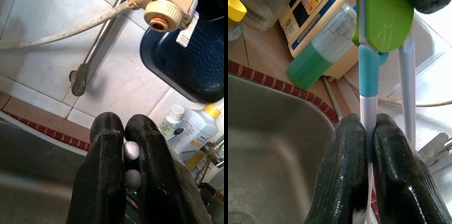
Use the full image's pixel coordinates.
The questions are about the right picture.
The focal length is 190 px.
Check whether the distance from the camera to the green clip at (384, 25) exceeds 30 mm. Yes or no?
Yes
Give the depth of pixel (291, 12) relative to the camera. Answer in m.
0.425 m, roughly.
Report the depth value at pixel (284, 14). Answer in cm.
That's 44.5 cm.
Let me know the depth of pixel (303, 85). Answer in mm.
375 mm.
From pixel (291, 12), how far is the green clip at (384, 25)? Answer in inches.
Approximately 16.6 in.
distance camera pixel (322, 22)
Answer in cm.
I'd say 35.1 cm.
